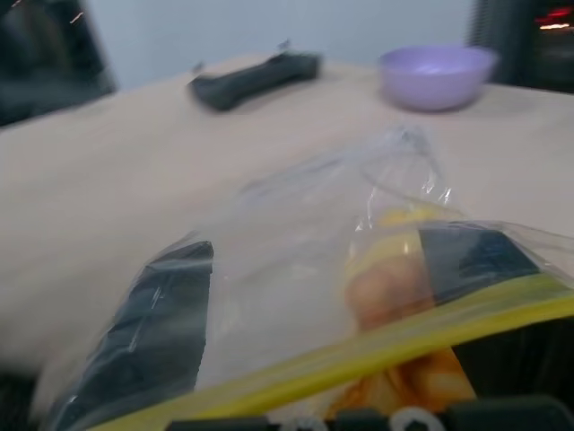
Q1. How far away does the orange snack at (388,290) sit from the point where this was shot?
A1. 13 cm.

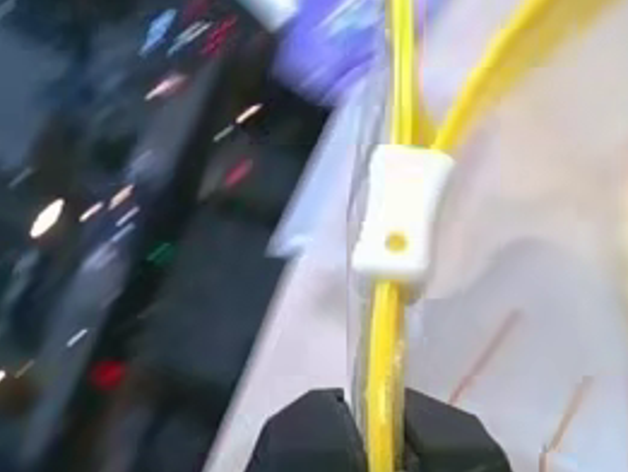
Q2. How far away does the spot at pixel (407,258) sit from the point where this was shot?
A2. 8 cm.

